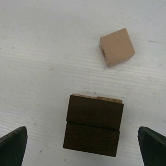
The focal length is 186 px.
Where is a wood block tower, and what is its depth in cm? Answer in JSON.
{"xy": [92, 126], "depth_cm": 20.0}
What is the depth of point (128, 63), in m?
0.225
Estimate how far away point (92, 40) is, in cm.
22.6
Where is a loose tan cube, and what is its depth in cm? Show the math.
Pixel: (117, 46)
Edge pixels: (103, 53), (131, 42)
Size in pixels = √((131 − 103)² + (53 − 42)²) = 30 px
Actual size ≈ 3.2 cm
Depth = focal length × actual size ÷ size in pixels = 186 × 3.2 ÷ 30 = 19.8 cm
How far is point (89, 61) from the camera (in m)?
0.227
